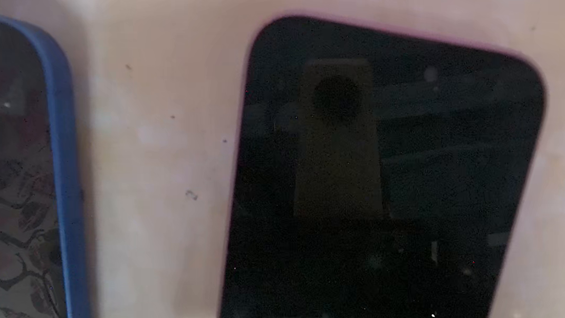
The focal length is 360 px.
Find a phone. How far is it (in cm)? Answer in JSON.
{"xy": [390, 127], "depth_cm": 8.5}
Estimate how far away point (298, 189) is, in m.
0.09
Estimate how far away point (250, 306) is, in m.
0.10
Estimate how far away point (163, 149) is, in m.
0.10
